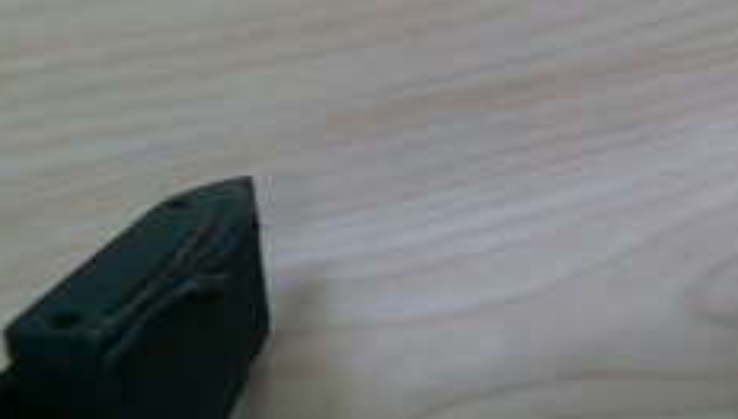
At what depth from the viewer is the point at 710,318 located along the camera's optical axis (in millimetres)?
96

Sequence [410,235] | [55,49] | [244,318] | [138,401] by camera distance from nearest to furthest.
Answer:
[138,401]
[244,318]
[410,235]
[55,49]

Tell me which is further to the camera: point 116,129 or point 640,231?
point 116,129

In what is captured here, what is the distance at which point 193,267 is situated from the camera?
0.078 metres

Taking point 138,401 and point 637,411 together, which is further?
point 637,411

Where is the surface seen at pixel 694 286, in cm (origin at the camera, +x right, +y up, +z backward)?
(4.9, -1.2, -9.8)

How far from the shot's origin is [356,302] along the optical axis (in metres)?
0.107

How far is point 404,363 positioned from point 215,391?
0.030 meters

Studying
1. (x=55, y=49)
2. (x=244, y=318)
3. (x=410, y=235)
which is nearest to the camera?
(x=244, y=318)

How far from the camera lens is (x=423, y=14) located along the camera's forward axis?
4.95 inches

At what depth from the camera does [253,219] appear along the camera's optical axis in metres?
0.089

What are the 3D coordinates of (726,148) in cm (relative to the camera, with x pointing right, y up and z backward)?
(5.8, 1.0, -10.5)

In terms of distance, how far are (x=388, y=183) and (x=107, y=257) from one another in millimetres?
48

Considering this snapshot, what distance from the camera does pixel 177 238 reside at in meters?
0.080

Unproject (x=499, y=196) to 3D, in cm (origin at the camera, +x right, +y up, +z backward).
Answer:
(2.1, 0.2, -10.9)

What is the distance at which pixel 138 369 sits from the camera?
6.8 centimetres

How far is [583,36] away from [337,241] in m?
0.056

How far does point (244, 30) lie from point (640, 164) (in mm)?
74

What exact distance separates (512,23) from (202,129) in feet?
0.186

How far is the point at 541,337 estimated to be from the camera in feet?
0.327

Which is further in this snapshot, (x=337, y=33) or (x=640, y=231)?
(x=337, y=33)

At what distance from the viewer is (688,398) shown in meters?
0.093
